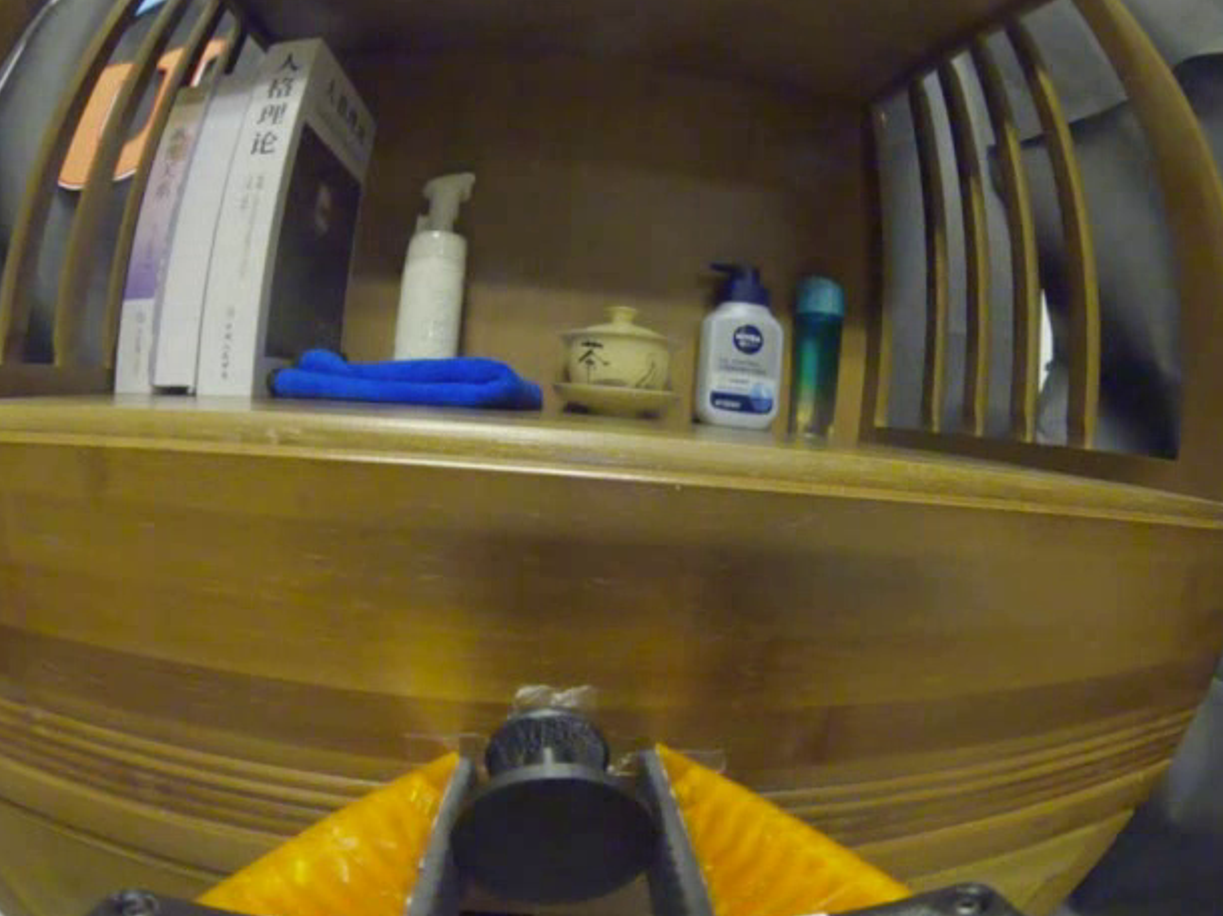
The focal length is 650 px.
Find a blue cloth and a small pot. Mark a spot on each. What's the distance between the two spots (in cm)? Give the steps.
Blue cloth: at (446, 379), depth ≈ 36.0 cm
Small pot: at (614, 353), depth ≈ 42.7 cm
Difference in the image plane ≈ 10.8 cm
Depth difference = 42.7 - 36.0 = 6.7 cm
Total distance = sqrt(difference in the image plane^2 + depth difference^2) = sqrt(10.8^2 + 6.7^2) = 12.7 cm
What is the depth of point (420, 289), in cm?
43.3
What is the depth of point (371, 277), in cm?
47.5
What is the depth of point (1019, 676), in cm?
15.6
